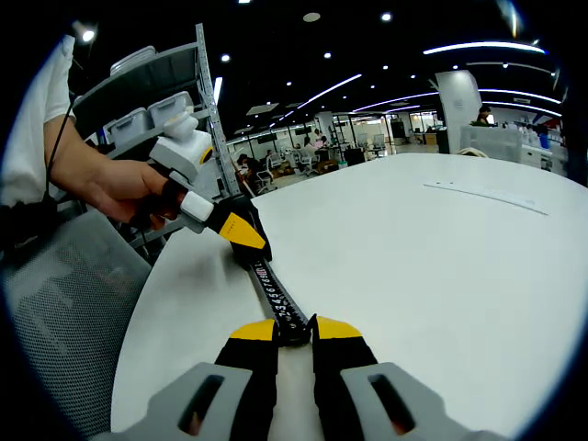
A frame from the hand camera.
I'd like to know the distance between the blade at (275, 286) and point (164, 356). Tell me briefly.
I'd say 13.0 centimetres.
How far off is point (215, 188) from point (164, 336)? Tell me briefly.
119.1 centimetres or so.
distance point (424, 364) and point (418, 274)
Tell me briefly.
8.8 centimetres or so.
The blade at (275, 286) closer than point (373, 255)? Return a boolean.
True
